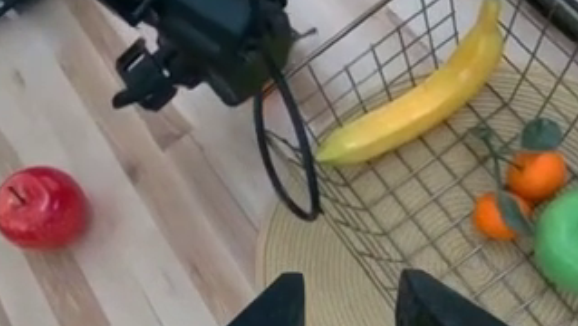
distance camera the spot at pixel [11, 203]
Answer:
0.535 metres
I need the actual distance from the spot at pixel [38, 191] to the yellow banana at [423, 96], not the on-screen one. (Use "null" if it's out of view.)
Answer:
0.355 metres
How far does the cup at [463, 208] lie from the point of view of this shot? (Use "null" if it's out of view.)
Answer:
null
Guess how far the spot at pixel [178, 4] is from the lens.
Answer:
0.345 metres
